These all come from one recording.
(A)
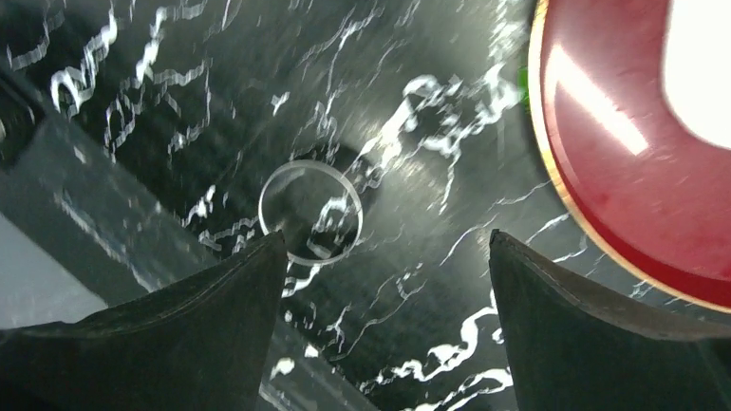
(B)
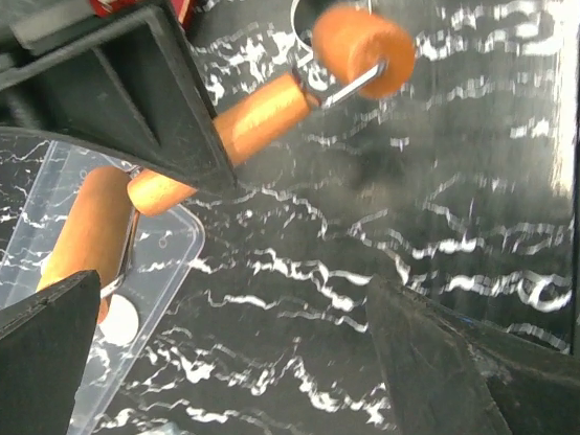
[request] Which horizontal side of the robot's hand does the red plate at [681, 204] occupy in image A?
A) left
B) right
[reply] B
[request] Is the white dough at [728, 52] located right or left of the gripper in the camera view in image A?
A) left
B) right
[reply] B
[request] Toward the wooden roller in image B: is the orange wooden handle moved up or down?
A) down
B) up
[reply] A
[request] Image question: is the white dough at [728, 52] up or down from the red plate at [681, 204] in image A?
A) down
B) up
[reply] B
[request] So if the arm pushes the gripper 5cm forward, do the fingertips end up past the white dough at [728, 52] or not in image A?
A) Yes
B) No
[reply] B
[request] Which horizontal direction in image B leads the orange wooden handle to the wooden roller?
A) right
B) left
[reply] B
